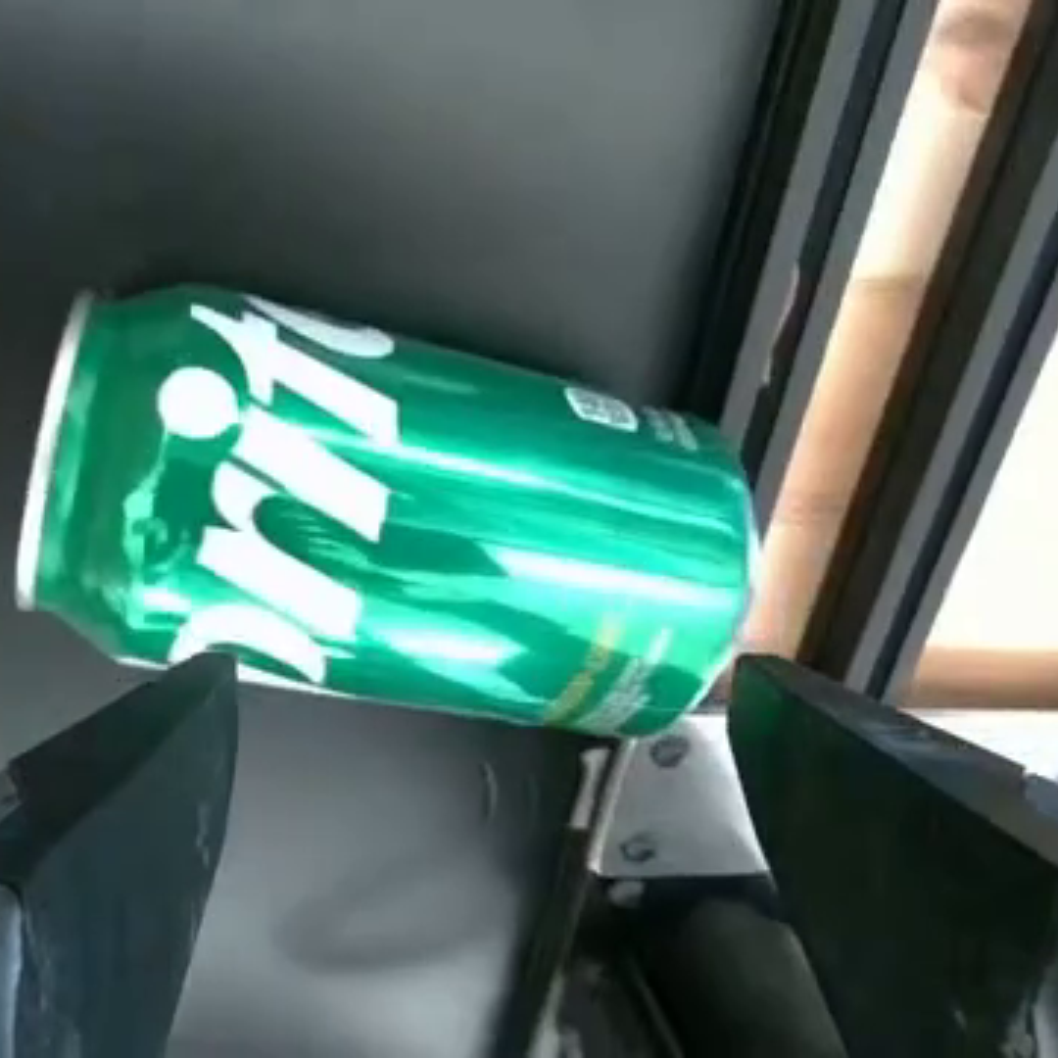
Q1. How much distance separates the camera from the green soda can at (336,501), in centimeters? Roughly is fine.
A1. 15

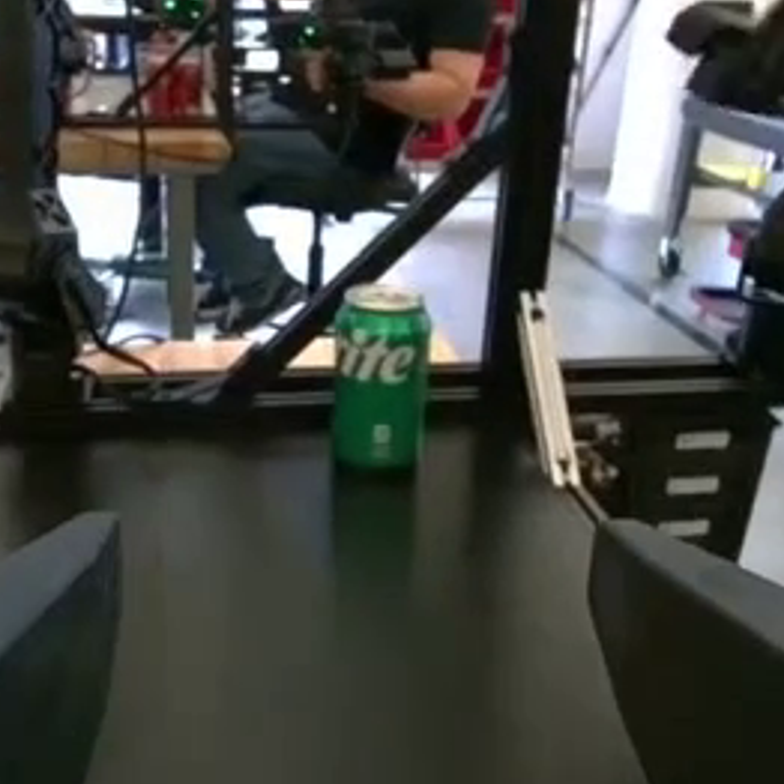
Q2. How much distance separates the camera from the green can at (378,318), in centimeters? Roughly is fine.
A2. 64

